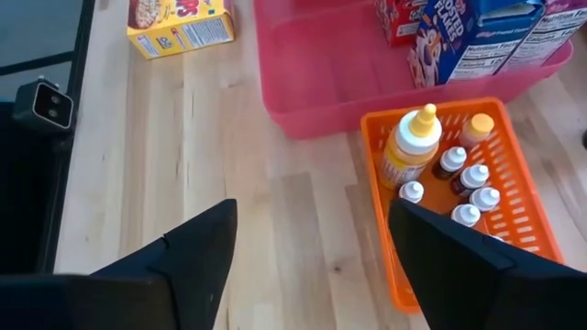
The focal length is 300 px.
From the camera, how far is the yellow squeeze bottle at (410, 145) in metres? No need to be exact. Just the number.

0.19

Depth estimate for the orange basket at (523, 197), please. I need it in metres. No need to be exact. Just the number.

0.22

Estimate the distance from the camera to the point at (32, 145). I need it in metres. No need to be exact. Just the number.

0.36

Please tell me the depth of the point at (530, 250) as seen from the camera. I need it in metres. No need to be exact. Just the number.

0.21

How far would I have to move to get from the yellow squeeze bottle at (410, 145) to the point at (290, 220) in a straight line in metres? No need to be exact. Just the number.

0.14

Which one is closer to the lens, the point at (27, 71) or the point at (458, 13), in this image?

point at (458, 13)

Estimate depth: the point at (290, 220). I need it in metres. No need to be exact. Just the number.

0.28

